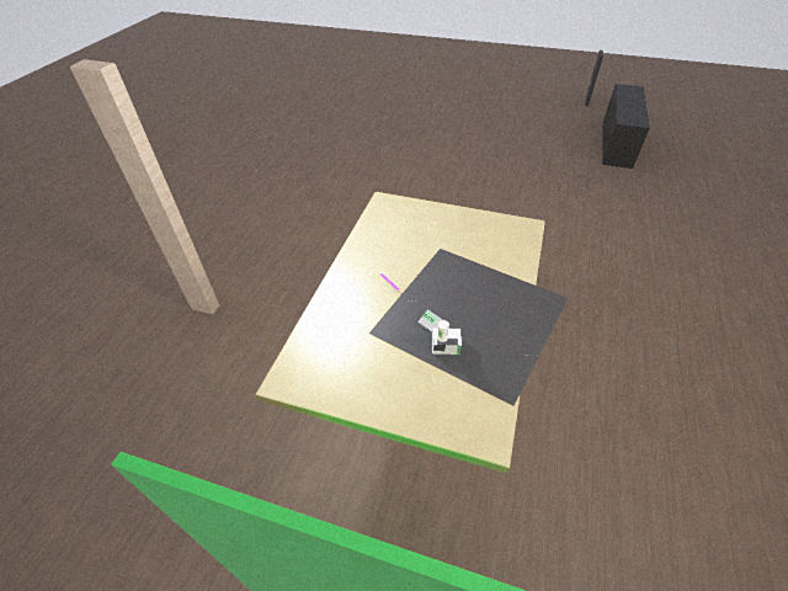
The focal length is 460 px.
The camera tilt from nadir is 43°.
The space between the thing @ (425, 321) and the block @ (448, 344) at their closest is 12mm.
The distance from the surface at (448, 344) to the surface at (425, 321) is 105mm.
